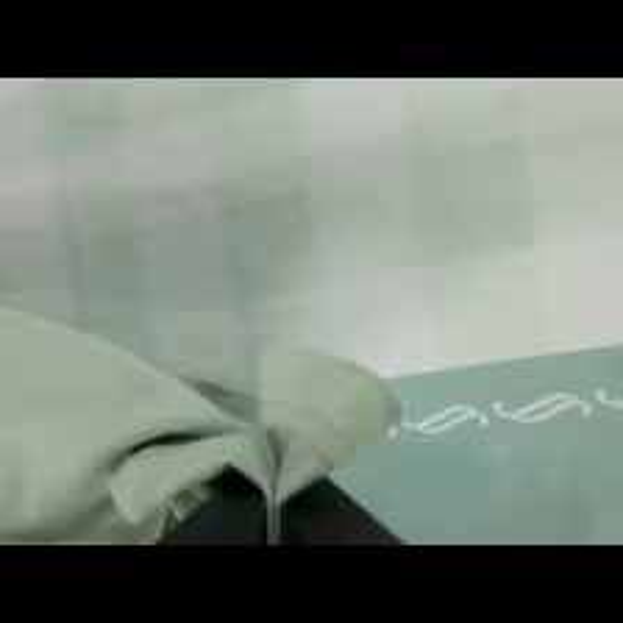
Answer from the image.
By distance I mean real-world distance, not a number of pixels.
Going straight from the point at 557,162 to the point at 321,290 covers 0.10 metres.
Going straight from the point at 112,218 to the point at 457,310 covers 0.16 metres.
Going straight from the point at 518,357 to the point at 73,104 covers 0.22 metres.
Measured from the camera, the farther of the point at 112,218 and the point at 557,162 is the point at 112,218.
From the viewpoint of this photo, the point at 73,104 is 0.29 metres away.
The distance between the lens and the point at 457,310 is 0.25 metres.
The picture puts the point at 321,290 at a depth of 0.27 metres.
Measured from the camera, the point at 518,357 is 0.24 metres away.
